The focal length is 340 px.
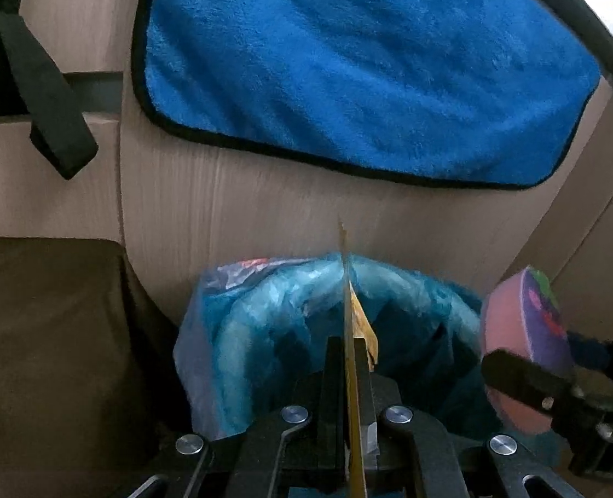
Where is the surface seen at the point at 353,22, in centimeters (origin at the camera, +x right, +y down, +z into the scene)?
(2.2, -12.1, 15.0)

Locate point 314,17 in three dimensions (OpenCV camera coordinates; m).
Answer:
(0.001, -0.120, 0.145)

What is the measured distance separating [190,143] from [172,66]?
0.051 meters

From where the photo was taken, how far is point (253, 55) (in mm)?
150

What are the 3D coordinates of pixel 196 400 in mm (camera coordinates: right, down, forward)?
(-53, 71, 142)

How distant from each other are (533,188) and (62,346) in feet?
1.328

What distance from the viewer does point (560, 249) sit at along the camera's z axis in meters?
0.291

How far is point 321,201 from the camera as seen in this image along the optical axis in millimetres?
238

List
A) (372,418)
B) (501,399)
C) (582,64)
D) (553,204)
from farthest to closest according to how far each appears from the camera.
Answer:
(553,204) > (582,64) > (501,399) > (372,418)

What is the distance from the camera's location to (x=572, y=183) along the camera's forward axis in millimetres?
275

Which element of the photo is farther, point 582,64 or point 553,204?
point 553,204

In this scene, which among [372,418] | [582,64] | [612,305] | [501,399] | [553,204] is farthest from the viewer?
[553,204]

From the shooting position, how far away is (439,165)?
0.730ft

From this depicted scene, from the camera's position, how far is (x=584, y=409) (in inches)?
3.10

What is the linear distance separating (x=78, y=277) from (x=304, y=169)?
0.551ft

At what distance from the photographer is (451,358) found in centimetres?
25.0

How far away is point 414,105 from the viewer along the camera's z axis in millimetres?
189

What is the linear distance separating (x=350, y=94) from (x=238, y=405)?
172 millimetres

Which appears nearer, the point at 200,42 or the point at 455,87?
the point at 200,42

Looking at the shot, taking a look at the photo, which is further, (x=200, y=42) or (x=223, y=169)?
(x=223, y=169)

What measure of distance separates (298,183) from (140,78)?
0.123 metres

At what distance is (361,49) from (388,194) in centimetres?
11.5

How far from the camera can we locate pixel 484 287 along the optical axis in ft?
1.225
